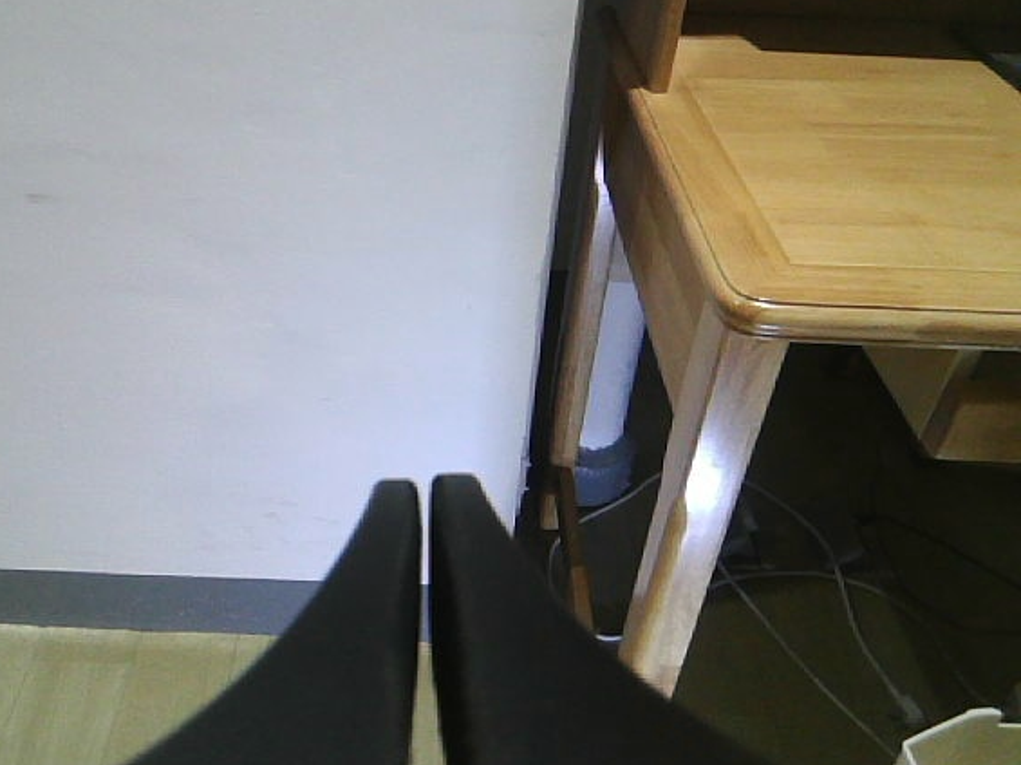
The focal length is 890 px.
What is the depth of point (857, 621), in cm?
122.3
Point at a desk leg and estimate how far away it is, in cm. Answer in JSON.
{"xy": [729, 378], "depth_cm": 53.6}
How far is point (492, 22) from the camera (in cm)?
69.2
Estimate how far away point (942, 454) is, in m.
0.55
